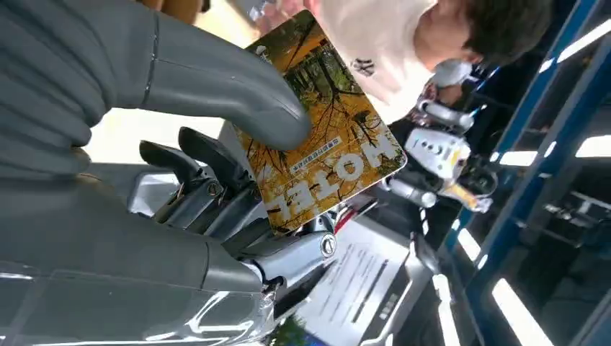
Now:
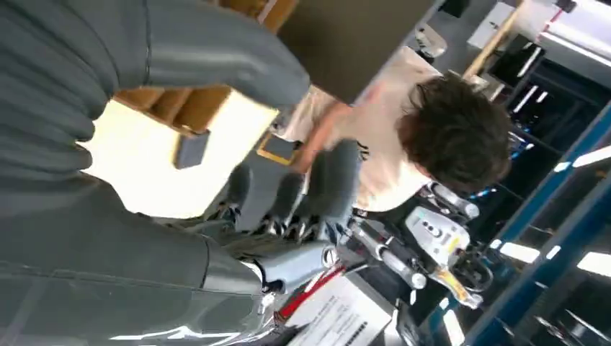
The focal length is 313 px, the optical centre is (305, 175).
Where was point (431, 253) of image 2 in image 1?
[436, 170]
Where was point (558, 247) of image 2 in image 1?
[555, 142]
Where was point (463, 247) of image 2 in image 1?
[465, 158]
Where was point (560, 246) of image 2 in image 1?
[556, 142]
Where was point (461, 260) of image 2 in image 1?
[465, 170]
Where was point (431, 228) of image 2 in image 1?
[430, 147]
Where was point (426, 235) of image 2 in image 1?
[427, 154]
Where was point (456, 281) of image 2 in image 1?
[464, 191]
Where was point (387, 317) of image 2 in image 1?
[405, 251]
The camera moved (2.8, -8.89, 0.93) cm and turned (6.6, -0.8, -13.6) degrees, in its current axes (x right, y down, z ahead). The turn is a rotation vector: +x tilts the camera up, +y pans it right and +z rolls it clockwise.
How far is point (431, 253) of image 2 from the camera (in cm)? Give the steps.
In image 1: (436, 170)
Lens distortion: small
Without the rotation = (436, 170) rotated by (-6.6, 0.8, 13.6) degrees = (436, 238)
Disparity in y = 238 - 253 = -15 px
Pixels from centre = 238 - 175 = 63 px
Depth = (focal length × move down - pixels from centre × move ahead) / disparity = (313 × (-8.89) - 63 × 0.93) / (-15) = (-2782.57 - 58.59) / (-15) = -2841.16 / (-15) = 189.4 cm
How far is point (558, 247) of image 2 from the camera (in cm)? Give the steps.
In image 1: (555, 142)
Lens distortion: small
Without the rotation = (555, 142) rotated by (-6.6, 0.8, 13.6) degrees = (560, 239)
Disparity in y = 239 - 247 = -8 px, too small to triangulate
Depth ≈ 325.3 cm
